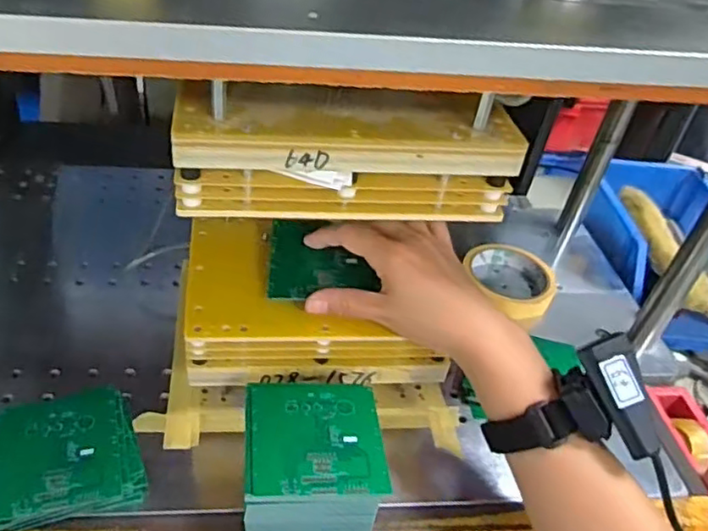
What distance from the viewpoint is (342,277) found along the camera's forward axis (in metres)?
0.46

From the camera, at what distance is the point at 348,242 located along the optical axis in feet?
1.47

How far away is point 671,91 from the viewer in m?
0.34

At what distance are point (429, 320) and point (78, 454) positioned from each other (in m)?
0.25

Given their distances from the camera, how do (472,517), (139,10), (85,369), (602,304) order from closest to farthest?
(139,10), (472,517), (85,369), (602,304)

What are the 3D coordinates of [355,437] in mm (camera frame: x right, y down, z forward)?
(0, 109, 390)

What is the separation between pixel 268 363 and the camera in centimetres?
44.7

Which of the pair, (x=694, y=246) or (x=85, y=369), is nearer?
(x=85, y=369)

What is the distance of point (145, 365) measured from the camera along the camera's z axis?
504 millimetres

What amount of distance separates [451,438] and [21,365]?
34.8 cm

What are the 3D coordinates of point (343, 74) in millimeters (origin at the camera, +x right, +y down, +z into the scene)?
(-6, -91, 304)

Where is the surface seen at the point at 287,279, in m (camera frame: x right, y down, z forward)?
(-0.050, 0.011, 0.456)

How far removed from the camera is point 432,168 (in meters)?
0.36

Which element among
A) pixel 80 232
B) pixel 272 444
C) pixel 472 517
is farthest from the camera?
pixel 80 232

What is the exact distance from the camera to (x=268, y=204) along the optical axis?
1.200 ft

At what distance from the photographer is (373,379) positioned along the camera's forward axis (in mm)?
467

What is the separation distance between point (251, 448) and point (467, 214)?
0.20 meters

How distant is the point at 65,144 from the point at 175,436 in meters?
0.58

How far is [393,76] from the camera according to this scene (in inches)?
12.15

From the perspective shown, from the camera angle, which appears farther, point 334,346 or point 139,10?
point 334,346

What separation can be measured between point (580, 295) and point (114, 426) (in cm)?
54.3

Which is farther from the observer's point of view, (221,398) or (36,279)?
(36,279)

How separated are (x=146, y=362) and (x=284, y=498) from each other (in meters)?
0.21
